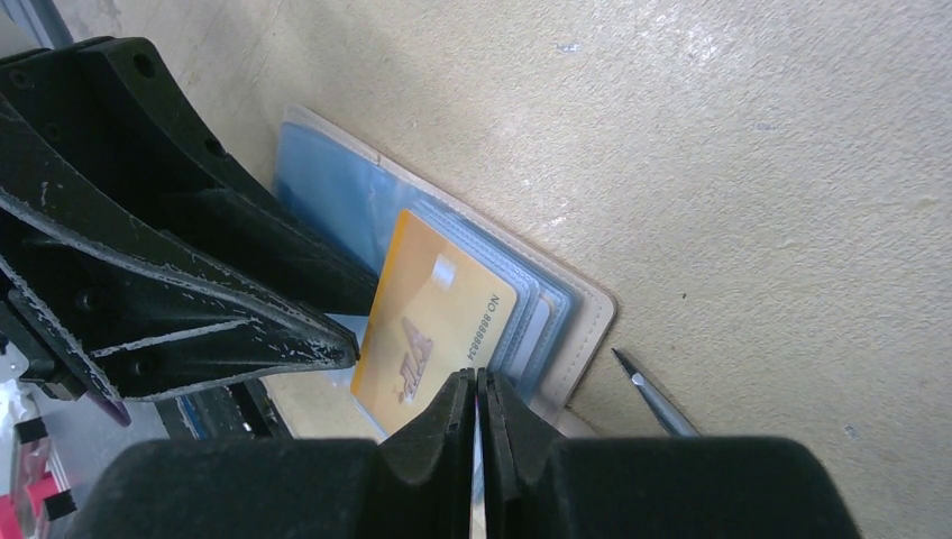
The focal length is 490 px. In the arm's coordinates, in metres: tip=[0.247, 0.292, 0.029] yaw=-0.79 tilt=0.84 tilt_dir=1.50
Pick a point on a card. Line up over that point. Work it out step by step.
Card: pixel (445, 302)
Going straight down, the gripper lands at: (486, 358)
Offset right in the picture ≈ -0.016 m
Offset up in the picture ≈ 0.015 m
Picture right, in the arm's axes = (cos(yaw), sin(yaw)) = (cos(-0.79), sin(-0.79)) = (0.704, -0.710)
Picture up, in the arm's axes = (-sin(yaw), cos(yaw)) = (0.710, 0.704)
Move = offset right · picture right + offset up · picture up = -0.016 · (0.704, -0.710) + 0.015 · (0.710, 0.704) = (-0.001, 0.022) m
Target = tip + move = (0.247, 0.292) + (-0.001, 0.022) = (0.246, 0.314) m
Distance to move = √((-0.001)² + 0.022²) = 0.022 m
Lined up already (within 0.02 m)? 0.022 ≥ 0.02, so no
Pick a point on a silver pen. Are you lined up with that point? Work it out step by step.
Silver pen: pixel (673, 420)
Going straight down, the gripper lands at: (486, 358)
Offset right in the picture ≈ 0.054 m
Offset up in the picture ≈ -0.008 m
Picture right, in the arm's axes = (cos(yaw), sin(yaw)) = (cos(-0.79), sin(-0.79)) = (0.704, -0.710)
Picture up, in the arm's axes = (-sin(yaw), cos(yaw)) = (0.710, 0.704)
Move = offset right · picture right + offset up · picture up = 0.054 · (0.704, -0.710) + (-0.008) · (0.710, 0.704) = (0.032, -0.044) m
Target = tip + move = (0.247, 0.292) + (0.032, -0.044) = (0.279, 0.248) m
Distance to move = √(0.032² + (-0.044)²) = 0.054 m
Lined up (within 0.02 m)? 0.054 ≥ 0.02, so no
